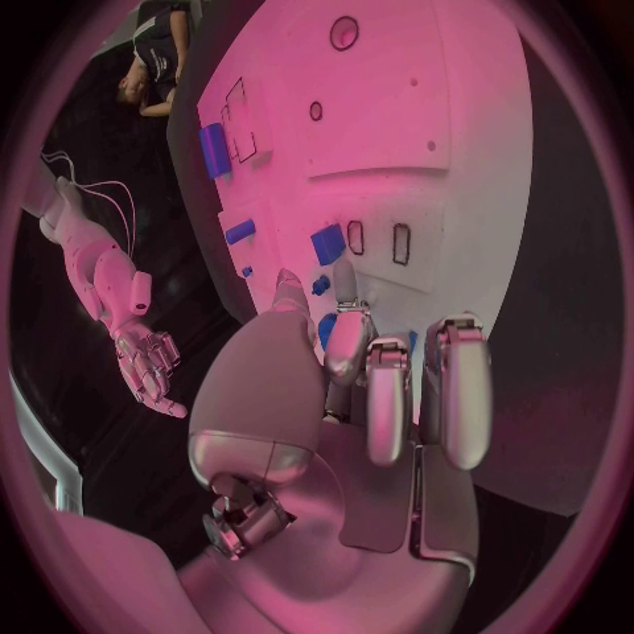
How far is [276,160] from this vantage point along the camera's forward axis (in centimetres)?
15.5

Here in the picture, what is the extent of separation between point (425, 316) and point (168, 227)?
1331 millimetres

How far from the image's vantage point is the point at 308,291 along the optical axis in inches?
8.98

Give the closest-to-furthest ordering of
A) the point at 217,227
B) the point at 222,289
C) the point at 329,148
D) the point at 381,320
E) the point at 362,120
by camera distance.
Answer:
the point at 362,120 → the point at 329,148 → the point at 381,320 → the point at 217,227 → the point at 222,289

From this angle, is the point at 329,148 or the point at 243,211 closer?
the point at 329,148

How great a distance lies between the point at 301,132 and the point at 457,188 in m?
0.119

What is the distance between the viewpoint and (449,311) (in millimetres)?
115

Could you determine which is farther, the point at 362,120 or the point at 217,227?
the point at 217,227

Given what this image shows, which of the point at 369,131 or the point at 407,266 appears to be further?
the point at 407,266

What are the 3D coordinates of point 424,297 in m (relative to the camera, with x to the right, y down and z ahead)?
(0.082, -0.013, 0.126)

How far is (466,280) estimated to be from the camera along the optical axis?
0.317 feet

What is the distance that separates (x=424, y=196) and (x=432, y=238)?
2.2cm

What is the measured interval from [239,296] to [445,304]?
0.467 metres

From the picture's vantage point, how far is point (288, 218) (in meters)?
0.186

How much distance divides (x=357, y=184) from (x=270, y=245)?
13.6cm

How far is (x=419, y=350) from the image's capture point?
0.151 meters

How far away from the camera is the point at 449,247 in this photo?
0.096 meters

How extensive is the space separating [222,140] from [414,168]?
240 mm

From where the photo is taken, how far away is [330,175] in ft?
0.421

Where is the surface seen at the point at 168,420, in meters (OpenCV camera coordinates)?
(-0.742, 0.404, 0.636)

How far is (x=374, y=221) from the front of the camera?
0.119 metres

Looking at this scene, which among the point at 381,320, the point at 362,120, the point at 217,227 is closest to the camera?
the point at 362,120

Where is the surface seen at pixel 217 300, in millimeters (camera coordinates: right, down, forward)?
(-774, -106, 1227)
